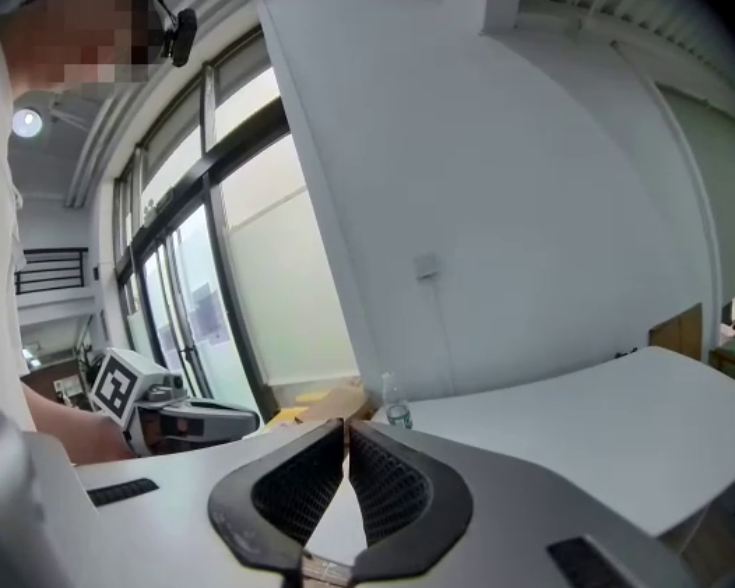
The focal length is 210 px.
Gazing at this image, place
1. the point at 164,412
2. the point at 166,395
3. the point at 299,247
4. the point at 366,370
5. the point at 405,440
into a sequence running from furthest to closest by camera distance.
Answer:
the point at 299,247, the point at 366,370, the point at 166,395, the point at 164,412, the point at 405,440

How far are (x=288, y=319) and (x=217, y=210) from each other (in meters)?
1.033

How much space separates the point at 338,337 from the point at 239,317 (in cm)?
75.6

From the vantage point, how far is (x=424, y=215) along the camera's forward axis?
786 mm

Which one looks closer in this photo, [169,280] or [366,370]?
[366,370]

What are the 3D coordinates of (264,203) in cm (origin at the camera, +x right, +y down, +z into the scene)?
(-68.8, -63.6, 130.7)

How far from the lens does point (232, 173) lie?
1.383m

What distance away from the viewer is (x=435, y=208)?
0.776 metres

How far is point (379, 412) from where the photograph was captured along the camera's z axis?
73.4 centimetres

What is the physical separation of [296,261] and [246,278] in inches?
17.27

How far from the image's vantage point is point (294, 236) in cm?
123.3

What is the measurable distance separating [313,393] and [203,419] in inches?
48.27

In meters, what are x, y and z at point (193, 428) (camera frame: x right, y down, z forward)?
(-0.177, 0.135, 0.150)

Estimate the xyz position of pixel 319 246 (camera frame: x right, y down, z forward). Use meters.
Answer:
(-0.273, -0.276, 1.189)

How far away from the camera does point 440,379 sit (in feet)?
2.601

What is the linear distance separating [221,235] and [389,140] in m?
1.294

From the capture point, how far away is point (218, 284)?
4.373 feet

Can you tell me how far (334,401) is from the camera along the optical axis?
77.4 centimetres

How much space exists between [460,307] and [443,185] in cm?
47.2

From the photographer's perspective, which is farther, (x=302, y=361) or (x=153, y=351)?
(x=153, y=351)

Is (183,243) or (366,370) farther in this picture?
(183,243)

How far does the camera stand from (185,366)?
1.461 metres

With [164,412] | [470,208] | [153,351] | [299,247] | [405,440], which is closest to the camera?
[405,440]
